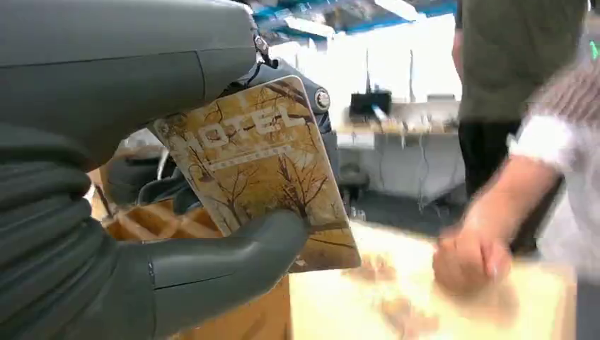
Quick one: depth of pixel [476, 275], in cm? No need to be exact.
approximately 37 centimeters
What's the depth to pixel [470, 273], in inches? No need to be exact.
approximately 15 inches
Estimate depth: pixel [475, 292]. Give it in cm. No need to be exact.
approximately 41 centimeters
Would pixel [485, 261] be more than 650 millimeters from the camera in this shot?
no
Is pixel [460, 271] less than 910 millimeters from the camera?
yes
